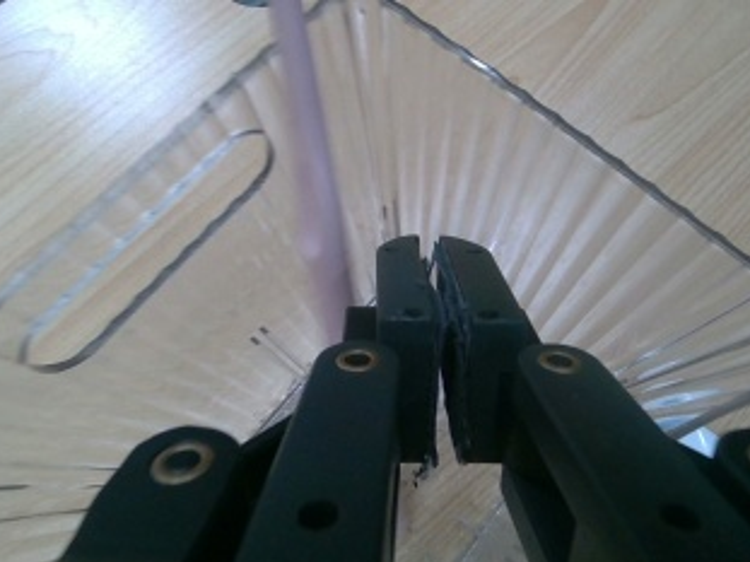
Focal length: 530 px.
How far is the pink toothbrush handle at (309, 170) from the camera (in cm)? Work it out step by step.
Physical size ≈ 1.5 cm
Endpoints: (293, 173), (331, 168)
Size in pixels = √((331 − 293)² + (173 − 168)²) = 38 px
Distance = focal length × physical size ÷ size in pixels = 530 × 1.5 ÷ 38 = 20.9 cm
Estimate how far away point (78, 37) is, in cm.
24.2
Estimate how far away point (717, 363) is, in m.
0.18
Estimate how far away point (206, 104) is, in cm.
22.5
